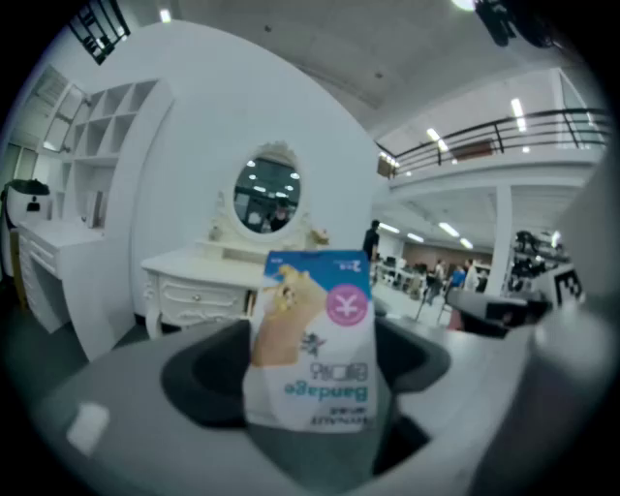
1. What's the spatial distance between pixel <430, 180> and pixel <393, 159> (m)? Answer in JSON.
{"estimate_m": 1.438}
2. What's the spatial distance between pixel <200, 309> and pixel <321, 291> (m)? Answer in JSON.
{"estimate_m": 0.661}
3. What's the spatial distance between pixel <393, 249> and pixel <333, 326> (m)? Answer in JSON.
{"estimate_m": 6.277}
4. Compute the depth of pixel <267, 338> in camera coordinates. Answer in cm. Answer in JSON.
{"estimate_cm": 8.1}
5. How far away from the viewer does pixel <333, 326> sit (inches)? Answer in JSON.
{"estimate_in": 3.2}
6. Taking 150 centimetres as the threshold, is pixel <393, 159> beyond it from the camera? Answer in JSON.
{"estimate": true}
